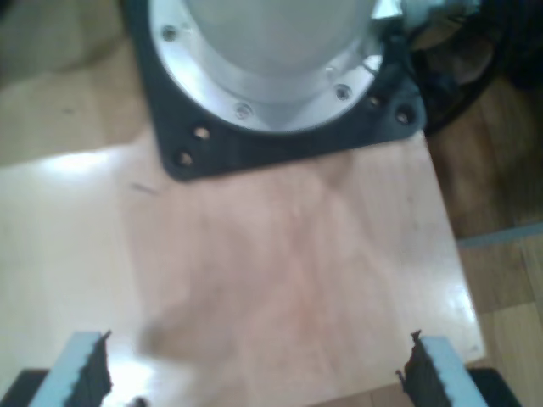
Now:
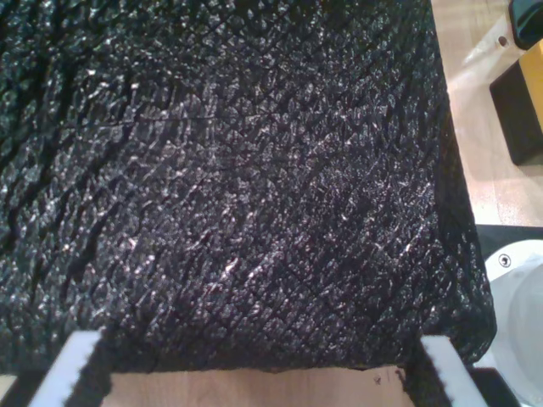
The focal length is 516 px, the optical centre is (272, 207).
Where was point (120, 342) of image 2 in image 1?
out of view
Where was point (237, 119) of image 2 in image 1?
out of view
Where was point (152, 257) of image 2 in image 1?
out of view
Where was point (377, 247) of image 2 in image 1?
out of view
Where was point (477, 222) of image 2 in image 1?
out of view
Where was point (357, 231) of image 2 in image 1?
out of view
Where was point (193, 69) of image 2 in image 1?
out of view
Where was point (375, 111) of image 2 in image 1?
out of view
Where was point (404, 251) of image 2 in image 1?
out of view
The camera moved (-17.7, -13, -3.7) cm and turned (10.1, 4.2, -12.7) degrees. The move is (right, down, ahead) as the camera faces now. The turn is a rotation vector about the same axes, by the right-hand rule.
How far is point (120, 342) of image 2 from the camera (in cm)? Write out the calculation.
Match in image 1: out of view, so can't triangulate
Estimated depth ≈ 19.4 cm
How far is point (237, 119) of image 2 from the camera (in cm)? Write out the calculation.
Match in image 1: out of view, so can't triangulate
Estimated depth ≈ 23.6 cm
